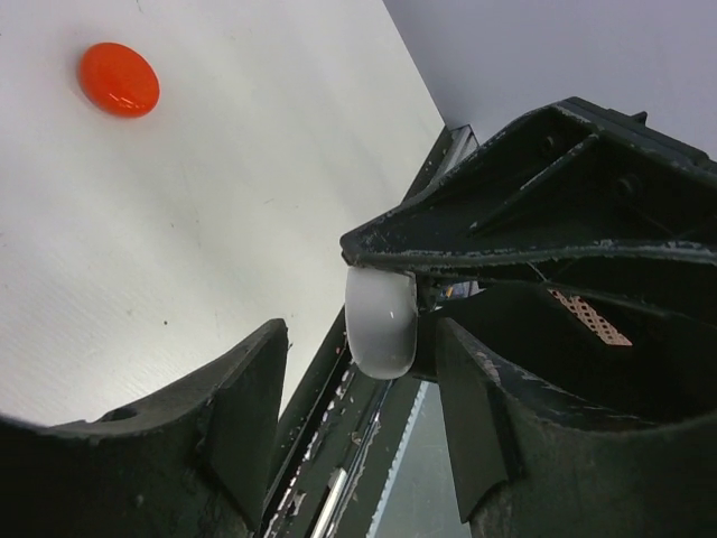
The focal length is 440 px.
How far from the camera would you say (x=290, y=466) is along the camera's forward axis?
370 mm

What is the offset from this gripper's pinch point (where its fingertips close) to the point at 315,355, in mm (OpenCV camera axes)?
(-45, 63, 263)

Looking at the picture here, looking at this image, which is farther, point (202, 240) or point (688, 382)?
point (202, 240)

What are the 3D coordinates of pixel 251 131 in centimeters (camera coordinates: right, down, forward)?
(-10.2, -12.2, 38.9)

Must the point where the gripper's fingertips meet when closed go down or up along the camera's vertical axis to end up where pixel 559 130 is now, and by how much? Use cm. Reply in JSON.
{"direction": "up", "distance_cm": 6.1}

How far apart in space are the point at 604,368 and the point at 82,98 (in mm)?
333

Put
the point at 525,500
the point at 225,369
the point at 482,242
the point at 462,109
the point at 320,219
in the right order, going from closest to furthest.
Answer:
the point at 525,500 < the point at 225,369 < the point at 482,242 < the point at 320,219 < the point at 462,109

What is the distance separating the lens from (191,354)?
31.6cm

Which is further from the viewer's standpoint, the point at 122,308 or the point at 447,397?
the point at 122,308

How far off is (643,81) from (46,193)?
2.326ft

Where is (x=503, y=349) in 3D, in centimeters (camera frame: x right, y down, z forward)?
(5.1, 3.0, 16.0)

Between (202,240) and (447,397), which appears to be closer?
(447,397)

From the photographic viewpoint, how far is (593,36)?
23.11 inches

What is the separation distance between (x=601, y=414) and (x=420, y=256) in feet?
0.203

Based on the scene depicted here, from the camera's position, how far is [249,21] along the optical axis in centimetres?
40.6

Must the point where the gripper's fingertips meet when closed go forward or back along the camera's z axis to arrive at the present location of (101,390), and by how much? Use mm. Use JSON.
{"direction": "forward", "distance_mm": 118}

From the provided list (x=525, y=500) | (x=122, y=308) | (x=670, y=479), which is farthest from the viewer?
(x=122, y=308)

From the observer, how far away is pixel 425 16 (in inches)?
25.62

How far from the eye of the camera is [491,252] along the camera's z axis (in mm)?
112

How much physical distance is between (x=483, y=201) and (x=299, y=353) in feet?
0.976

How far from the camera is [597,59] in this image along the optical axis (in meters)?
0.604

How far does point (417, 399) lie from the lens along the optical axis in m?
0.515

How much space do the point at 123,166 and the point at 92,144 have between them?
2.2 centimetres

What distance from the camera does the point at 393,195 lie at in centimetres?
55.2

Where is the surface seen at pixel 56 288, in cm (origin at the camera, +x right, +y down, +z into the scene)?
(-18.4, 1.2, 25.7)

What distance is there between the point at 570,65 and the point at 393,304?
0.644m

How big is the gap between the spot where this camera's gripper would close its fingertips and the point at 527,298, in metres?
0.072
